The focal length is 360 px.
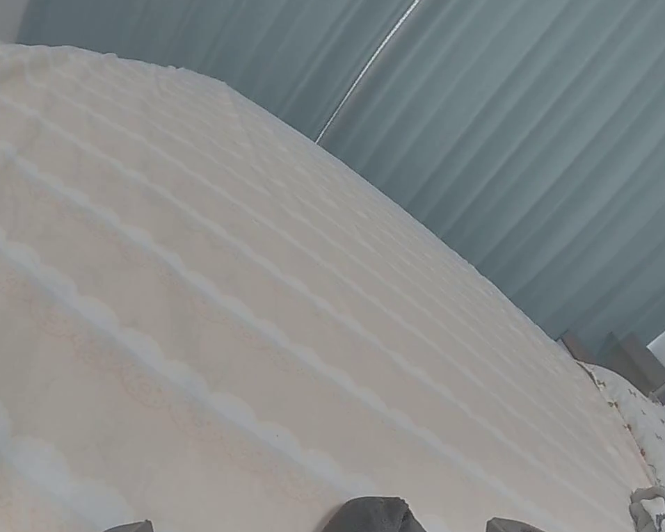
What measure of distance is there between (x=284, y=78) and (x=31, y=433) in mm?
1427

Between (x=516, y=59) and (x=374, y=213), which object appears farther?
(x=516, y=59)

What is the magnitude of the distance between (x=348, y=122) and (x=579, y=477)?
50.09 inches

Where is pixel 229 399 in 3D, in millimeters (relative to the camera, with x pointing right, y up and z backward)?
(-52, -66, -169)

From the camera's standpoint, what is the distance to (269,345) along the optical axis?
0.730ft

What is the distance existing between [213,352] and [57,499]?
111mm

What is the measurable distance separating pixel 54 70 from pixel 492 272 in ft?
4.802

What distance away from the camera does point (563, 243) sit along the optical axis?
4.316 feet

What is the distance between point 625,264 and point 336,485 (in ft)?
5.486

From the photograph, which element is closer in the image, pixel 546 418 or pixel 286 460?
pixel 286 460

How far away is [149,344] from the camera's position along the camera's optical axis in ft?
0.546

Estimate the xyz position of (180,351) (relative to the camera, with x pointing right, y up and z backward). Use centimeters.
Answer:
(-8.0, -4.2, -17.5)

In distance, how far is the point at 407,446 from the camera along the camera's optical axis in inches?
8.74

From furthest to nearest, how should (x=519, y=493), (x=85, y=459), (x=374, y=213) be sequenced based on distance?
(x=374, y=213), (x=519, y=493), (x=85, y=459)

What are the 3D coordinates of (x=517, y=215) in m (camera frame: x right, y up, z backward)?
(0.703, 0.213, -1.322)

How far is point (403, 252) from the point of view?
636mm

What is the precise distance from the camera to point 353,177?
3.104 feet

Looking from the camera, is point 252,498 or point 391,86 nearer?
point 252,498

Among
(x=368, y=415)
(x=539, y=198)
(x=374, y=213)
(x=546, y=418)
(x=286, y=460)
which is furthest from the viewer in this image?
(x=539, y=198)

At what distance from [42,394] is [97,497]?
4.9cm

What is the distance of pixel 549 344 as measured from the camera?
3.220 feet

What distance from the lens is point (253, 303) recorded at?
0.249 metres

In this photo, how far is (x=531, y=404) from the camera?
46.3cm
